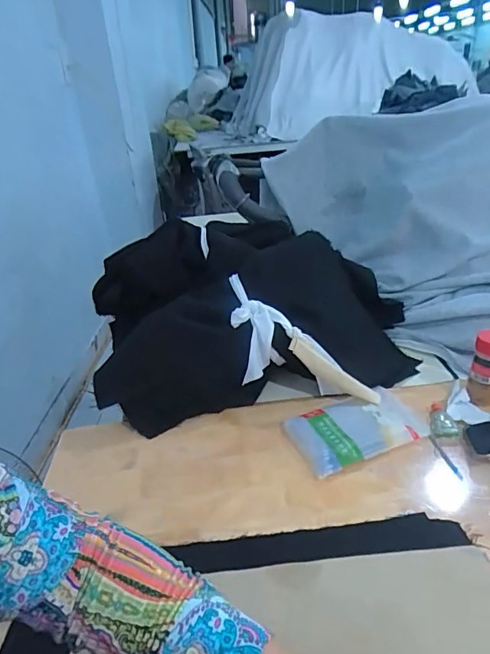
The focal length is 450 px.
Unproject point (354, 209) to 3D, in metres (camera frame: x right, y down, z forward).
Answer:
(0.243, -0.262, 1.006)

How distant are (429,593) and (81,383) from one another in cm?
182.6

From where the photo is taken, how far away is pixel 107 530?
1.169 ft

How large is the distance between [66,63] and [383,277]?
1.978 meters

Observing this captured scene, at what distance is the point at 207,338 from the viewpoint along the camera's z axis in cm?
69.5

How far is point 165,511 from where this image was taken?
53.4 centimetres

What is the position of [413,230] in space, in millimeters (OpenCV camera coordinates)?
(319, -183, 855)

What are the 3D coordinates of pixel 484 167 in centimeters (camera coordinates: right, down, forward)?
(41.8, -27.9, 78.9)

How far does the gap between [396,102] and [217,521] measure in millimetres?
1463

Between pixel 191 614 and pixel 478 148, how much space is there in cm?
81.1

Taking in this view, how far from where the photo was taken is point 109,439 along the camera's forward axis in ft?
2.159

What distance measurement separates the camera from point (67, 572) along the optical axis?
0.323 meters

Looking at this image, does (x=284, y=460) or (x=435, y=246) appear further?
(x=435, y=246)

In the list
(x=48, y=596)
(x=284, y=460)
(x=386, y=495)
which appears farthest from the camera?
(x=284, y=460)

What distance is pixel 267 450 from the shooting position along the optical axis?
1.993 feet

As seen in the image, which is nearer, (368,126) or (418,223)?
(418,223)

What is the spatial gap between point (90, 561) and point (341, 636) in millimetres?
234

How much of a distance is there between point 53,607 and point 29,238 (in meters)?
2.156

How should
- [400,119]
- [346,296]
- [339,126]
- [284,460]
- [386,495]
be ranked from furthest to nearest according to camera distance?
[339,126], [400,119], [346,296], [284,460], [386,495]

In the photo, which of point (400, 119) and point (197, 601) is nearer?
point (197, 601)

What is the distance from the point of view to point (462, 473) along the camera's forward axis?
21.75 inches

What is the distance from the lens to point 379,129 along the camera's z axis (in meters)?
0.936

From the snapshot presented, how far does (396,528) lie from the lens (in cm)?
49.3
